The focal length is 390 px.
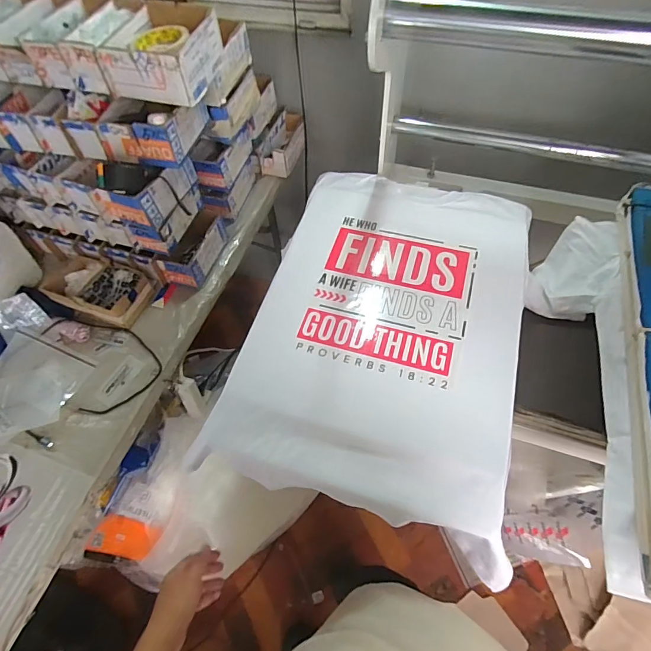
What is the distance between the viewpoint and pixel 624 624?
43.64 inches

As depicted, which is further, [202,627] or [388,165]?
[202,627]

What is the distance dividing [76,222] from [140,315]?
21.7cm

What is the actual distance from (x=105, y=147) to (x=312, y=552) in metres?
1.23

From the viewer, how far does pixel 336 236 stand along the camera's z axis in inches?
28.72

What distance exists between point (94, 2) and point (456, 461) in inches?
38.76

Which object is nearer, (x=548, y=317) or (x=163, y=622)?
(x=163, y=622)

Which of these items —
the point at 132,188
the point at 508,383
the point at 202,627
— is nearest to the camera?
the point at 508,383

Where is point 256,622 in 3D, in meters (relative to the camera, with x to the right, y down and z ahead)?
(-0.204, 0.881, 1.163)

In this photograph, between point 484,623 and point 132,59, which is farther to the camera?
point 484,623

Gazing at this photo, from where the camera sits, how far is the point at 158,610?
49.5 centimetres

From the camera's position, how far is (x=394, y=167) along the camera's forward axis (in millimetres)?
1018

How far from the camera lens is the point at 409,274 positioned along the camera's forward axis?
0.68m

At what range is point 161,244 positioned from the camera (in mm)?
766

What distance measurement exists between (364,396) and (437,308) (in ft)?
0.64

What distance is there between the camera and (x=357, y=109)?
3.296 ft

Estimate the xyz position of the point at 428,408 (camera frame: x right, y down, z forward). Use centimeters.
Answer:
(14.5, 11.7, 55.3)

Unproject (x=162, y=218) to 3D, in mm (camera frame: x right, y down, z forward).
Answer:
(-296, -195, 714)

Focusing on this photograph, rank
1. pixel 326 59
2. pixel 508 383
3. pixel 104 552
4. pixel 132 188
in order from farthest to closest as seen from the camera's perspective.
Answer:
pixel 326 59, pixel 104 552, pixel 132 188, pixel 508 383

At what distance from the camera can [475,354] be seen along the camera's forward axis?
58.8 centimetres

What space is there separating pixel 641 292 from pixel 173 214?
79.3 centimetres

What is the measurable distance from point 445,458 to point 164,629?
40.3 centimetres

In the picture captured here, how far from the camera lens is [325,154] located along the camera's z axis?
109.3 centimetres
